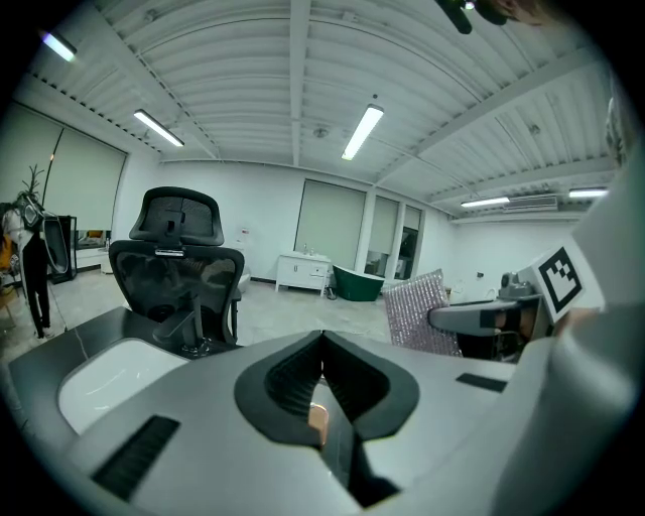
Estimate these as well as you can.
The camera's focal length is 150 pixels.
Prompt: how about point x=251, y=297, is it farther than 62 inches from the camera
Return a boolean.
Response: true

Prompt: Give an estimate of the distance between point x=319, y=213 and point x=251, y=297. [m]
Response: roughly 2.381 meters

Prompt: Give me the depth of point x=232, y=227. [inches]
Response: roughly 121.5 inches

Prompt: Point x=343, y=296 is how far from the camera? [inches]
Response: roughly 124.9 inches

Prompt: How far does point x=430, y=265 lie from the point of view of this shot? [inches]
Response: roughly 154.0 inches

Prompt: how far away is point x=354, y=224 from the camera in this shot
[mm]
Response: roughly 3719 millimeters

